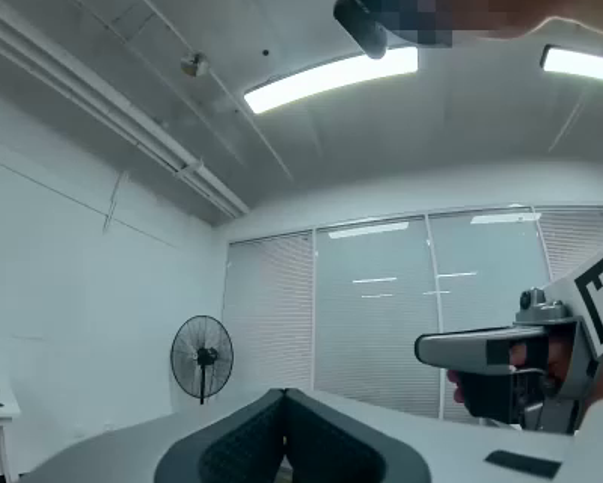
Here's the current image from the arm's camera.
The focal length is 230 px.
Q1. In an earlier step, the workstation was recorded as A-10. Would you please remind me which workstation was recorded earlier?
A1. Workstation A-10

Q2. what depth is the standing fan at (x=204, y=356) at
(Unit: m)
A2. Roughly 1.93 m from the viewpoint.

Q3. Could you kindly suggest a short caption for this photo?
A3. A gripper's view of a white room with a black fan, blinds behind glass panels and a hand holding a device.

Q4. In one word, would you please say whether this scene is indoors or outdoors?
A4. Indoors

Q5. How far into the scene is the surface at (x=190, y=267), counting from the camera? (Unit: m)
A5. 2.55 m.

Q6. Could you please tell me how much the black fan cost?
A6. I'm sorry, but the fan's price can't be told from this photo.

Q7. Measure how far the standing fan at (x=204, y=356) and the surface at (x=457, y=344) are from each other. (Unit: m)
A7. Best guess: 2.33 m.

